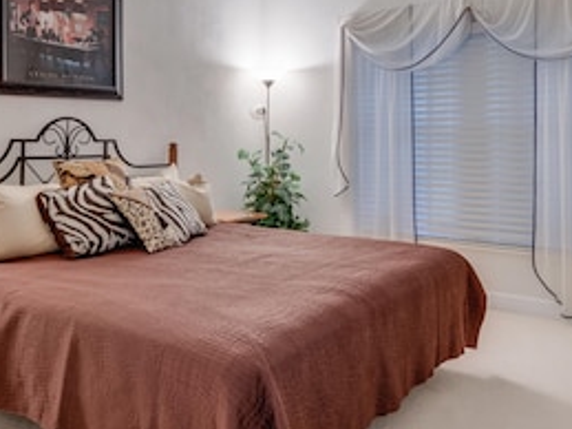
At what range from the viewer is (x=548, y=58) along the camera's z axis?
3953 millimetres

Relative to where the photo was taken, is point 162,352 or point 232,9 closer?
point 162,352

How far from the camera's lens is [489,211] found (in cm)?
433

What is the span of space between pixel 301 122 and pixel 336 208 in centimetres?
81

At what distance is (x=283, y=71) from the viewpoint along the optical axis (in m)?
5.15

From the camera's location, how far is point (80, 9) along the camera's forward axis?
3543mm

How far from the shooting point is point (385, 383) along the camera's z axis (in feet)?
7.58

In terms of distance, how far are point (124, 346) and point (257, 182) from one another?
3.42 meters

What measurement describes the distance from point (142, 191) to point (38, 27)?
1.20 metres

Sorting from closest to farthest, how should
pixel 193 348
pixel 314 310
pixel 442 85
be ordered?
pixel 193 348 < pixel 314 310 < pixel 442 85

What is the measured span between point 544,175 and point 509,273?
2.37ft

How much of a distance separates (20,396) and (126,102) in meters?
2.39

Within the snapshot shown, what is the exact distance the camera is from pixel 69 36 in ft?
11.5

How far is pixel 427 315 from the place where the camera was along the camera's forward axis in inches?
105

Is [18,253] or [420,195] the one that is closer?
[18,253]

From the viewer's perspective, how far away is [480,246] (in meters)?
4.38

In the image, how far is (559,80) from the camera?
13.0ft

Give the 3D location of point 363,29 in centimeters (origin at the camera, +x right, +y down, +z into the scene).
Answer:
(57, -143, 459)

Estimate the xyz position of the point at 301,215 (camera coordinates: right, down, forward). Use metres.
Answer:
(0.10, 0.00, 5.16)

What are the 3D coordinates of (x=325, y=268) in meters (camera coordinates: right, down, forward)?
(0.15, 0.23, 2.57)

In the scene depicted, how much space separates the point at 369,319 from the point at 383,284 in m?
0.24

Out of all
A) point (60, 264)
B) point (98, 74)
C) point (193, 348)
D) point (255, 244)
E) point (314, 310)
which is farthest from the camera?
point (98, 74)

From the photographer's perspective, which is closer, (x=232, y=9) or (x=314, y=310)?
(x=314, y=310)
